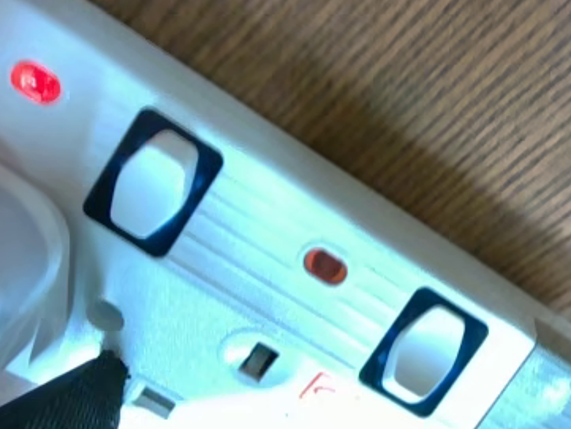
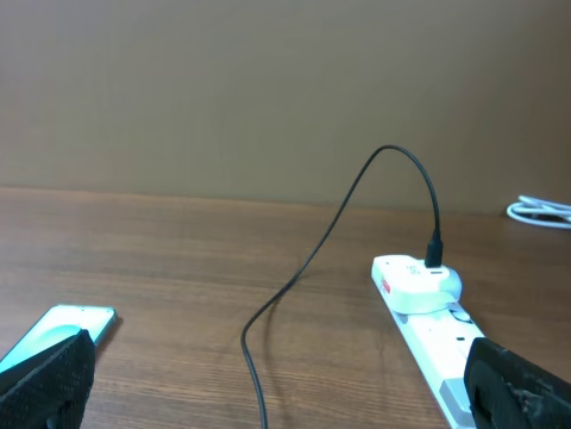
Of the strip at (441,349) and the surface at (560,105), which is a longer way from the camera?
surface at (560,105)

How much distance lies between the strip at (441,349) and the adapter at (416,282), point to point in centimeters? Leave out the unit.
6.0

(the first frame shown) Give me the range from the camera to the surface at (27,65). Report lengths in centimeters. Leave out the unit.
8.7

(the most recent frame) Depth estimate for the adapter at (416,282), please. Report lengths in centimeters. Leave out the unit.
35.2

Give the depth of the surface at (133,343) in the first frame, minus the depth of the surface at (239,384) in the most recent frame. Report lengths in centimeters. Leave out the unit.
-21.1

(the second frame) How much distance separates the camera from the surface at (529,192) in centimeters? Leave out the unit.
62.3

